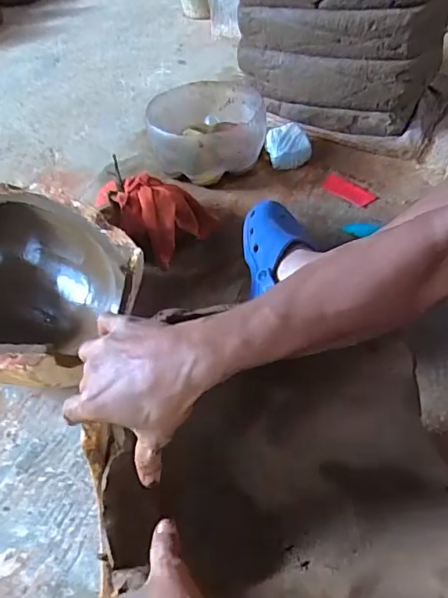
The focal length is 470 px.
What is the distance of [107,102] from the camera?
47.20 inches

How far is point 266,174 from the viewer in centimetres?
90.3

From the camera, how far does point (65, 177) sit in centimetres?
97.9

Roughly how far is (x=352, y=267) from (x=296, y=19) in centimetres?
70.6

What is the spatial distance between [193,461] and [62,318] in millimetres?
300

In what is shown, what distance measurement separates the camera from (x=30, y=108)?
1208 millimetres

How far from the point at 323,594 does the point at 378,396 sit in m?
0.189

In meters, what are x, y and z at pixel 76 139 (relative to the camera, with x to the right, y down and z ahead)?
(-0.367, -0.400, 1.114)

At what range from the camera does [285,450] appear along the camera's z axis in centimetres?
52.7

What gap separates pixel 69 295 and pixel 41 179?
0.438 metres

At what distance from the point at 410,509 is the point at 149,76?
49.72 inches

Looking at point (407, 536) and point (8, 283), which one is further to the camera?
point (8, 283)

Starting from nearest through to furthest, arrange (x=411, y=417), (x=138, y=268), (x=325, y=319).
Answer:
(x=325, y=319)
(x=411, y=417)
(x=138, y=268)

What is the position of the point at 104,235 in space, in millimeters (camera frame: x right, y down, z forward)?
(-170, -91, 646)

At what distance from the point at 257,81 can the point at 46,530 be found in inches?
36.23

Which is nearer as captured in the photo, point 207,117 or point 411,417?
point 411,417

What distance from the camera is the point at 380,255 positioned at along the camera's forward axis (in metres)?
0.375

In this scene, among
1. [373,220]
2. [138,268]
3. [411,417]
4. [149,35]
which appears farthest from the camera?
[149,35]

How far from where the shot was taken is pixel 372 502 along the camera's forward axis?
496mm

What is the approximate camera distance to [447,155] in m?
0.918

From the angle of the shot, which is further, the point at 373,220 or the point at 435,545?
the point at 373,220

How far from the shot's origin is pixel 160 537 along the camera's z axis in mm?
374

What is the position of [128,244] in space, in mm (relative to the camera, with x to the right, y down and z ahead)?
(-132, -78, 636)
